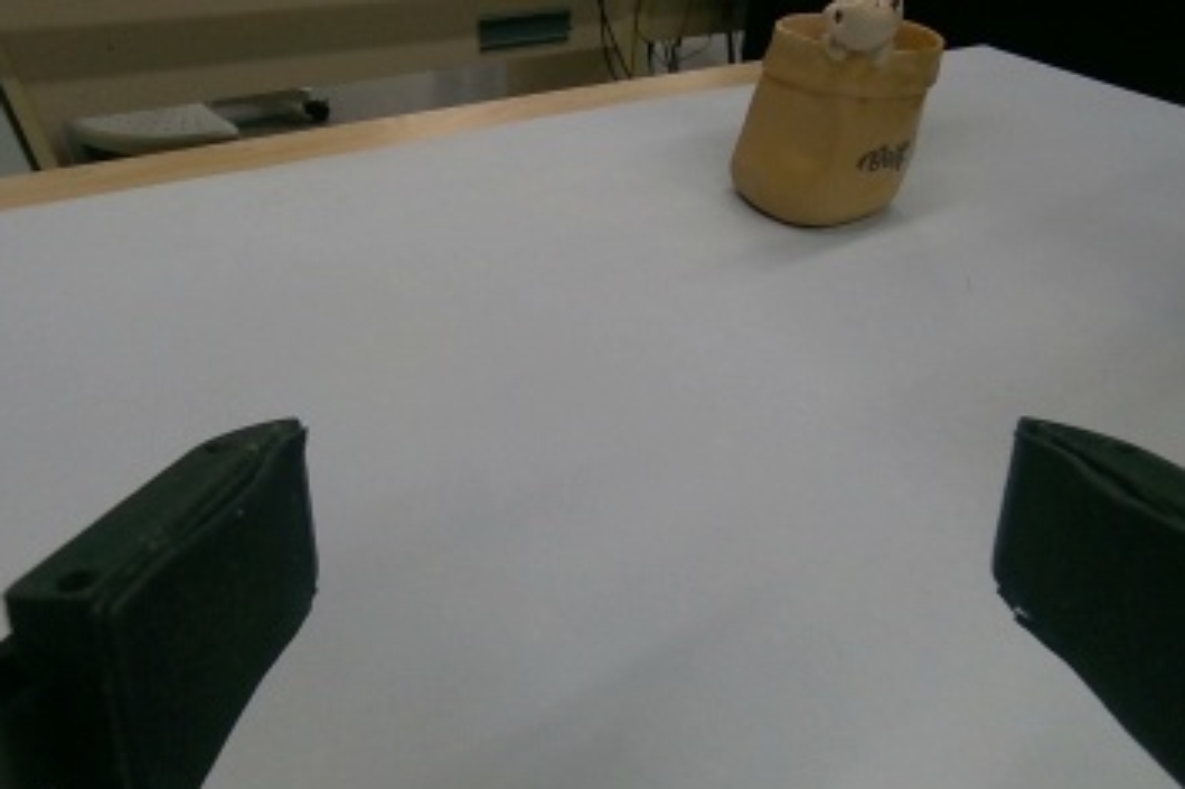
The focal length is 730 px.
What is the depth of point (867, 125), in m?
0.310
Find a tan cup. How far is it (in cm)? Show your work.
Position in the image: (834, 112)
Edge pixels: (757, 92), (914, 142)
Apparent size = √((914 − 757)² + (142 − 92)²) = 165 px
Physical size ≈ 7.4 cm
Distance = focal length × physical size / apparent size = 730 × 7.4 / 165 = 32.7 cm
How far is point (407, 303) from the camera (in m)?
0.278
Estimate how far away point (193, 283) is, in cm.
28.2
